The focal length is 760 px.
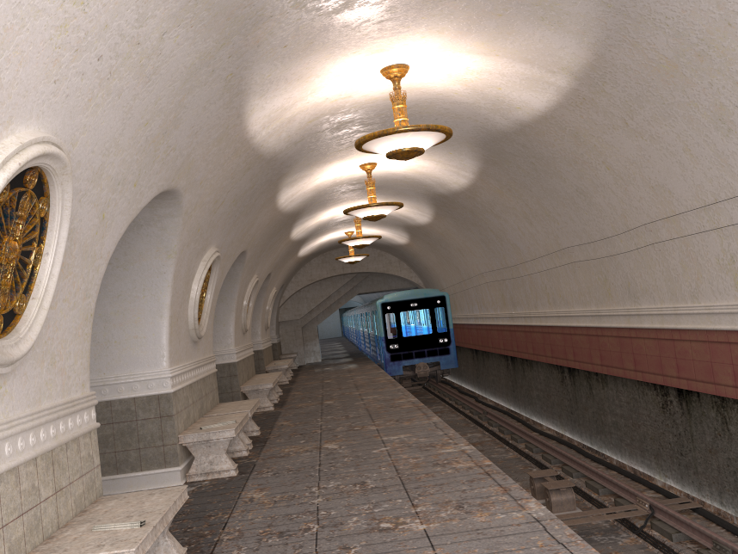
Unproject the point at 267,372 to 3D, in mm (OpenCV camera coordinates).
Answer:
(-2746, 2558, 20599)

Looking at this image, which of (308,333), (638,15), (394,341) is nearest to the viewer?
(638,15)

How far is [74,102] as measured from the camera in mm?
4028

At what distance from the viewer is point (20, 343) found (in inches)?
157

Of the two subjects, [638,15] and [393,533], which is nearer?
[393,533]

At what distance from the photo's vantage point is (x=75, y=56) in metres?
3.77

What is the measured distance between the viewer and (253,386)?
1419 cm

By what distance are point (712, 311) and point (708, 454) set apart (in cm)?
178

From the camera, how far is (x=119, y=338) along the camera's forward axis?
8122mm

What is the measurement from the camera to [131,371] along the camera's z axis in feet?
26.7

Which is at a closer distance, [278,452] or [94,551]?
[94,551]

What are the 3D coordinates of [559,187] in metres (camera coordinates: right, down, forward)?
(2.53, -1.19, 10.11)

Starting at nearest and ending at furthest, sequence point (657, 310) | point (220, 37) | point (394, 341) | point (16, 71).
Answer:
point (16, 71) → point (220, 37) → point (657, 310) → point (394, 341)

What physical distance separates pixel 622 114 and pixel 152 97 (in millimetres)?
4555

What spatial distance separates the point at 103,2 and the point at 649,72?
459 cm

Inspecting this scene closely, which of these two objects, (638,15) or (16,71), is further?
(638,15)

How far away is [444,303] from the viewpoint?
877 inches

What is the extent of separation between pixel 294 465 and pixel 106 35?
5579 millimetres

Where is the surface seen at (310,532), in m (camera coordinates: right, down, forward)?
(-0.43, 1.88, 5.66)

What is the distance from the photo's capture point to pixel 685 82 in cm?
619

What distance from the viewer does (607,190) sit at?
8953 millimetres

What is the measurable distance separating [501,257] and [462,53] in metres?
8.10

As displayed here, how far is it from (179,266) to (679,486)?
6409mm
